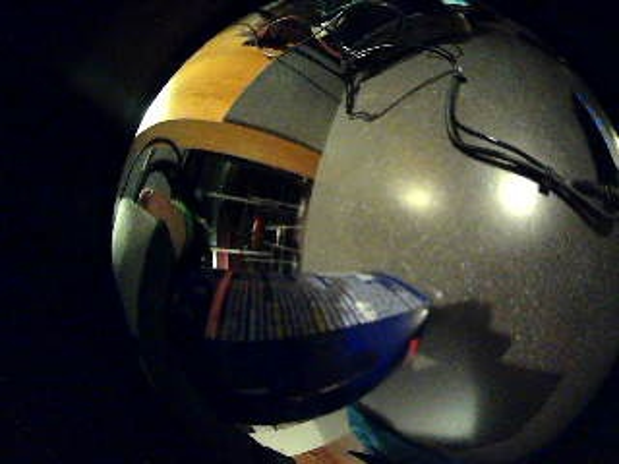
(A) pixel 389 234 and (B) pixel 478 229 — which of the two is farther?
(A) pixel 389 234

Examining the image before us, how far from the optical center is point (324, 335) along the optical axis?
6.0cm

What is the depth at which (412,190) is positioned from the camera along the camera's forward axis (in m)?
0.126

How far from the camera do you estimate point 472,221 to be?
8.3cm

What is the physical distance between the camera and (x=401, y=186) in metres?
0.136

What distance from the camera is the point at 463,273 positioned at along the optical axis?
86 mm

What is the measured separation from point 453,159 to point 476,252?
0.251ft

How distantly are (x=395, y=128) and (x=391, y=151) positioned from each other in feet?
0.111

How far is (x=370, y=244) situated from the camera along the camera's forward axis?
6.45 inches

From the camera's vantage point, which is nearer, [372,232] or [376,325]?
[376,325]

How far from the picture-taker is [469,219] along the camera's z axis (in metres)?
0.085

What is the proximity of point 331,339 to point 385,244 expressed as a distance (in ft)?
0.350

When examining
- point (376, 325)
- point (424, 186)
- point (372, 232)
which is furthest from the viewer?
point (372, 232)

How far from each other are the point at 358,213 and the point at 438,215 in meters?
0.098

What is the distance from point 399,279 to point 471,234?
7.4 cm

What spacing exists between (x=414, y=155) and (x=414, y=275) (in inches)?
4.50

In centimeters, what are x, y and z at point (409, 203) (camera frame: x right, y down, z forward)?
(5.9, -3.1, 12.8)

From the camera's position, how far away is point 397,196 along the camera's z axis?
139mm

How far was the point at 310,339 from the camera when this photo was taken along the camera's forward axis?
0.056 metres

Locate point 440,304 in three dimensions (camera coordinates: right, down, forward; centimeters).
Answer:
(7.5, 5.4, 9.7)

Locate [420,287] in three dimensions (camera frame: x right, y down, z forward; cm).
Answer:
(6.3, 4.3, 11.3)

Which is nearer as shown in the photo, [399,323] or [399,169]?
[399,323]

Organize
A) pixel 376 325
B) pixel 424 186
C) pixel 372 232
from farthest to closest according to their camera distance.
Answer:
pixel 372 232 → pixel 424 186 → pixel 376 325
